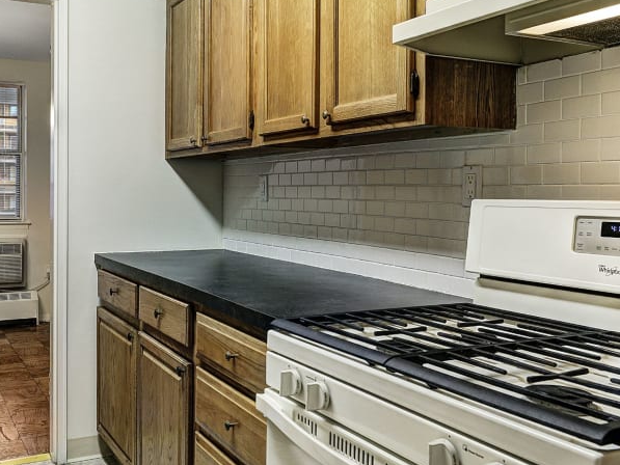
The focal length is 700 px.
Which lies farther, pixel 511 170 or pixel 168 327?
pixel 168 327

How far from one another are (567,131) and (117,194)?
1.99 metres

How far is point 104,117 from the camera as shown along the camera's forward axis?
3008 millimetres

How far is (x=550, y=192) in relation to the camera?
175cm

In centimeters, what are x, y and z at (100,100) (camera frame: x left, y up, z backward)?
(93, 59, -300)

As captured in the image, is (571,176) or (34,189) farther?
(34,189)

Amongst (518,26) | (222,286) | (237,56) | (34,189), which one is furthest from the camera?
(34,189)

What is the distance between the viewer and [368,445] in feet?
3.77

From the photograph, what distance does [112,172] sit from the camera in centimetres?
304

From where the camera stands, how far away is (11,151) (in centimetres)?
596

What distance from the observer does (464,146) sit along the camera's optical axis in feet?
6.59

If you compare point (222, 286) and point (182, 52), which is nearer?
point (222, 286)

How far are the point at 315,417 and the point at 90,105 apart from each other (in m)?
2.13

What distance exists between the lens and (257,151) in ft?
9.13

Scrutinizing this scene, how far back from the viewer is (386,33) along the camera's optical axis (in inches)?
70.8

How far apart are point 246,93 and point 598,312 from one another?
1.46m

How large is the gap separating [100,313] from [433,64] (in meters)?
1.88

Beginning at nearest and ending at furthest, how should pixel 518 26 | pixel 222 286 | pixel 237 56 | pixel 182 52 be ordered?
pixel 518 26 → pixel 222 286 → pixel 237 56 → pixel 182 52

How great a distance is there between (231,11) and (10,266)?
13.6ft

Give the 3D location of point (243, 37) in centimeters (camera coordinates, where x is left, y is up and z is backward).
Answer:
(24, 71, -252)

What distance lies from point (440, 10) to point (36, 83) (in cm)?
536

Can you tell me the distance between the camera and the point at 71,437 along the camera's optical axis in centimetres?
296

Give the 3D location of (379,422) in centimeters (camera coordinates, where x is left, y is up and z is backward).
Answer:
(-11, -30, -113)
